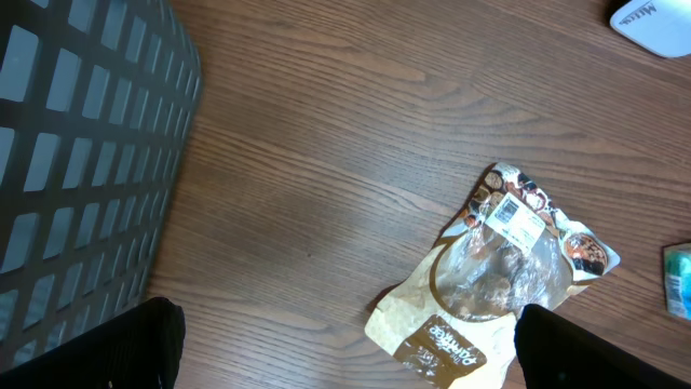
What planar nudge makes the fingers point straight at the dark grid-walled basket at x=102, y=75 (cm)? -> 12.6cm to the left, 4.9cm up.
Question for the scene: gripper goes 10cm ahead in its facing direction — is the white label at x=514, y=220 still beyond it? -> Yes.
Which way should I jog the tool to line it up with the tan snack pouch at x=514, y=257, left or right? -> Right.
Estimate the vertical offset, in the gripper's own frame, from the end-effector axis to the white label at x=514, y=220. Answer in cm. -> 10.3cm down.
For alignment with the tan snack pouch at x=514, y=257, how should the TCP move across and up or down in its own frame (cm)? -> 16.6cm to the right, 13.4cm down.
